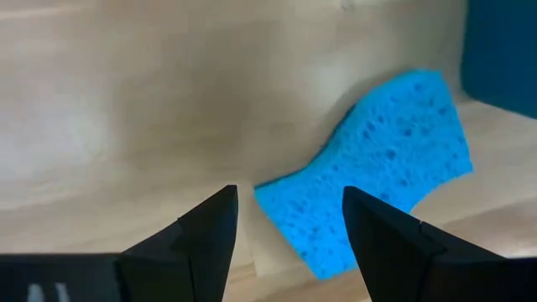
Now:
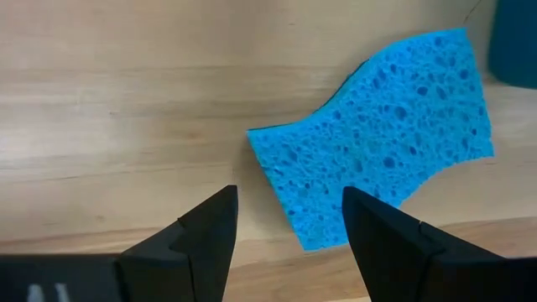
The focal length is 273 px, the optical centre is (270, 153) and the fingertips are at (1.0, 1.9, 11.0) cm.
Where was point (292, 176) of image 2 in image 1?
[302, 225]
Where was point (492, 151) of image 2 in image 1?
[472, 168]
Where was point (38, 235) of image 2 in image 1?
out of view
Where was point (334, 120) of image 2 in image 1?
[332, 172]
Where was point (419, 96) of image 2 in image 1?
[405, 137]
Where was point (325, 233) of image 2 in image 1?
[335, 263]
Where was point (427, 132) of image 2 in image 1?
[415, 165]
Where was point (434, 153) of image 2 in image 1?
[422, 181]
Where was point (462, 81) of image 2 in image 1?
[441, 117]
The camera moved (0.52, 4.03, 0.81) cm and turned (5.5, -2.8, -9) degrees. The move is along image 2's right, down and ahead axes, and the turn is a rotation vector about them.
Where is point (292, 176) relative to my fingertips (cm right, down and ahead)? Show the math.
Same point in image 1: (302, 225)
Lens distortion: small
Without the rotation = (302, 225) rotated by (-5.5, 2.8, 9) degrees = (303, 260)
Parallax in y = 260 - 176 = 84 px
Pixels from centre = 260 - 153 = 107 px
Depth = (focal length × move down - pixels from centre × move ahead) / parallax = (273 × 4.03 - 107 × 0.81) / 84 = (1100.19 - 86.67) / 84 = 1013.52 / 84 = 12.1 cm
Right of the camera = (x - centre x) × depth / focal length = (292 - 270) × 12.1 / 273 = 1.0 cm
Down from the camera = (y - centre y) × depth / focal length = (176 - 153) × 12.1 / 273 = 1.0 cm
Offset = (right, down, depth) - fingertips = (1.0, 1.0, 12.1) - (1.0, 1.9, 11.0) = (0.0, -0.9, 1.1) cm
Between the fingers? maybe
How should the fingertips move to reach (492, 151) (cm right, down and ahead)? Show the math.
Same point in image 1: (472, 168)
Lens distortion: small
Without the rotation = (472, 168) rotated by (-5.5, 2.8, 9) degrees = (490, 230)
Parallax in y = 230 - 151 = 79 px
Pixels from centre = 230 - 153 = 77 px
Depth = (focal length × move down - pixels from centre × move ahead) / parallax = (273 × 4.03 - 77 × 0.81) / 79 = (1100.19 - 62.37) / 79 = 1037.82 / 79 = 13.1 cm
Right of the camera ≈ 10.8 cm
Down from the camera ≈ -0.1 cm
Offset = (right, down, depth) - fingertips = (10.8, -0.1, 13.1) - (1.0, 1.9, 11.0) = (9.8, -2.0, 2.1) cm
Between the fingers? no
